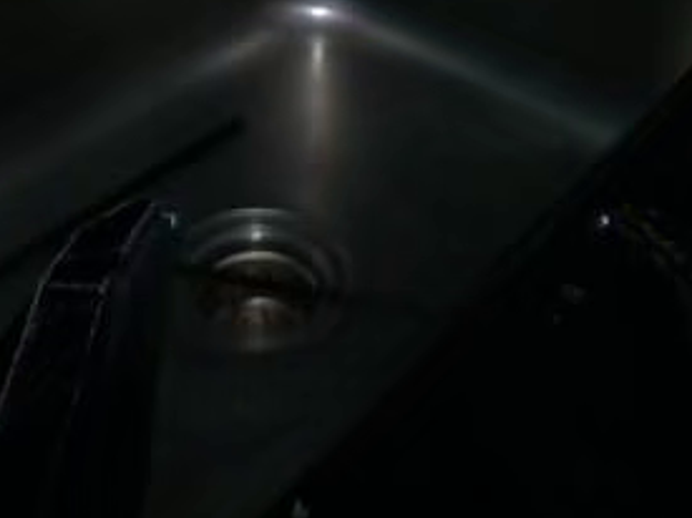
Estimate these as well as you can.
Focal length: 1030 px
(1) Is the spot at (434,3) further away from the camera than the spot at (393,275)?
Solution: Yes.
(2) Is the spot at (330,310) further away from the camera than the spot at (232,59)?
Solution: No.
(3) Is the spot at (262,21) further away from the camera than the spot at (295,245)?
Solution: Yes.
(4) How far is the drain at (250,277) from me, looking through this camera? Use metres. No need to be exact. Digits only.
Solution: 0.57
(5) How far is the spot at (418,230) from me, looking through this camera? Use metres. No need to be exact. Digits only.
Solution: 0.61
